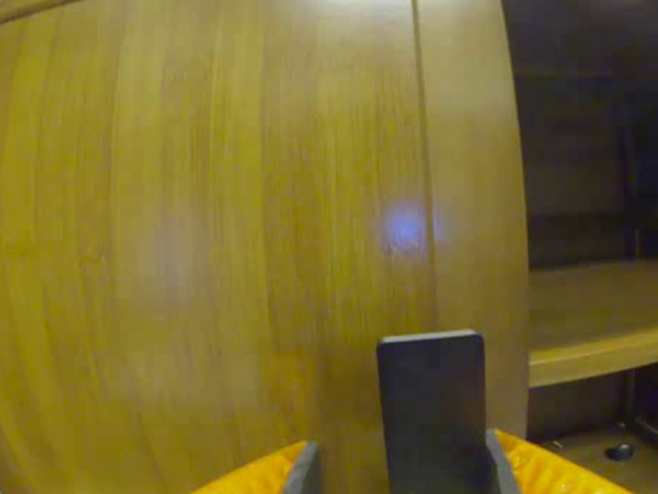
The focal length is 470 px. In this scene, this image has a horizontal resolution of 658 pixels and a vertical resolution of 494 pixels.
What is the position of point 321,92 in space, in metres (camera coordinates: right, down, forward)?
(-0.004, -0.061, 0.153)

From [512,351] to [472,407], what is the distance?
4.4 centimetres

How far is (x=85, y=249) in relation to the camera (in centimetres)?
16.1

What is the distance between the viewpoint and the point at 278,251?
15.8 cm

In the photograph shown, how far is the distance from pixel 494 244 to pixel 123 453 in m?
0.18

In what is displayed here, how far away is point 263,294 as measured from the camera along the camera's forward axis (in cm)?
15.9

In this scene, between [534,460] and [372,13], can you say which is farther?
[372,13]

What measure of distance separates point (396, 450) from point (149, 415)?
0.10 m

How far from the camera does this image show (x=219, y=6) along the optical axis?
0.497ft

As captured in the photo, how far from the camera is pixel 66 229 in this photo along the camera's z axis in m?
0.16

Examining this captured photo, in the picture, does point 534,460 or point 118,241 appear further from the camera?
point 118,241

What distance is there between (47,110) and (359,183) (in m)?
0.14

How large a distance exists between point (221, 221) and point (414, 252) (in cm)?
6.9

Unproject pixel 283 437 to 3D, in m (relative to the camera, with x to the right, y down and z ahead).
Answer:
(-0.019, 0.084, 0.163)

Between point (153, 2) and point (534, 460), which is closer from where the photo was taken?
point (534, 460)

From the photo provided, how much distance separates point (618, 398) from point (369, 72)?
2.092 ft

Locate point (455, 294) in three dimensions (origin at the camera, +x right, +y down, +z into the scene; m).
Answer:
(0.044, 0.019, 0.155)

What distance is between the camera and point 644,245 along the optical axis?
469 millimetres

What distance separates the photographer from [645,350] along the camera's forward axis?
0.587ft

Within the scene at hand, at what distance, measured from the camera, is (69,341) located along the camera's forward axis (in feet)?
0.54

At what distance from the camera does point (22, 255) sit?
0.16 metres
